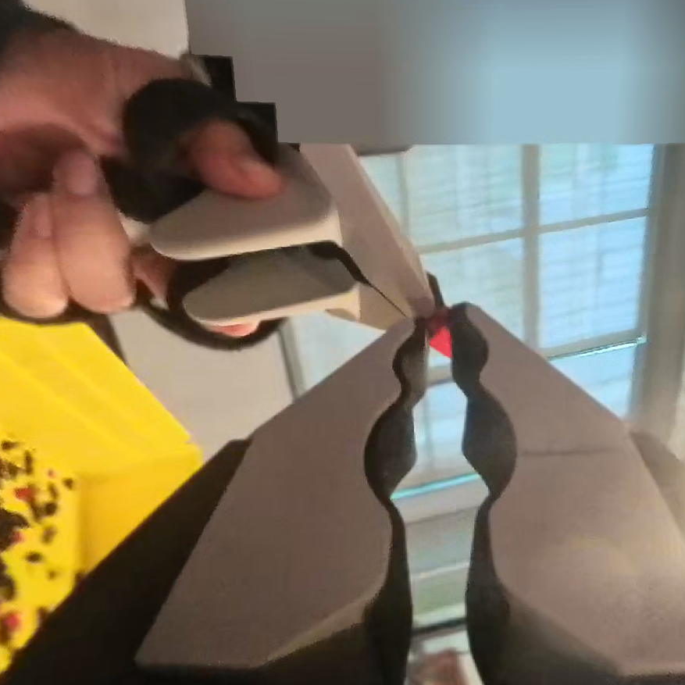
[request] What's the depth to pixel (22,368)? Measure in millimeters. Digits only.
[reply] 435
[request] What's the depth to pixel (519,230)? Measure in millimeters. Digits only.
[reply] 3172
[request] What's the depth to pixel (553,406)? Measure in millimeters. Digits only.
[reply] 98
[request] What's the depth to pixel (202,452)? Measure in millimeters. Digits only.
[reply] 3336
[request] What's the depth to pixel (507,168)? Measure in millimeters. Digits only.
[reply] 3018
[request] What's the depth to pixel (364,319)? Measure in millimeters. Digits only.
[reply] 191
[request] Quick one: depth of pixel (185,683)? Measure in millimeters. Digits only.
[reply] 65
